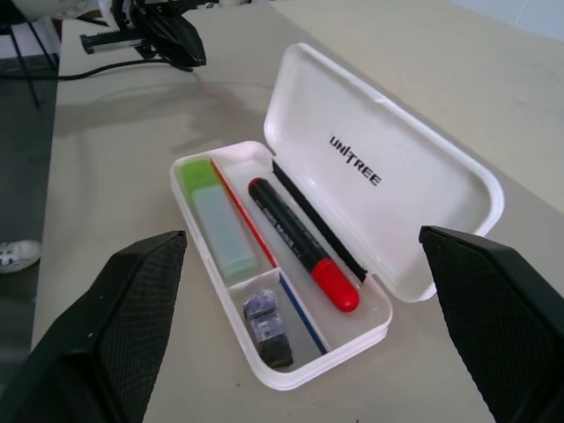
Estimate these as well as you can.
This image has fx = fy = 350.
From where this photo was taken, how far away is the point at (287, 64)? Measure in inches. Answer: 11
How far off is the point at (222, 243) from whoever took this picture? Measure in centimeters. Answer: 25
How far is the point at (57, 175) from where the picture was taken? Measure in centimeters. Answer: 31
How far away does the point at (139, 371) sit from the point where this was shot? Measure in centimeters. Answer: 7
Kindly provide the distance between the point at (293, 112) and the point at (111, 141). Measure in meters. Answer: 0.19
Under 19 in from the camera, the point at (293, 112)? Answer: yep
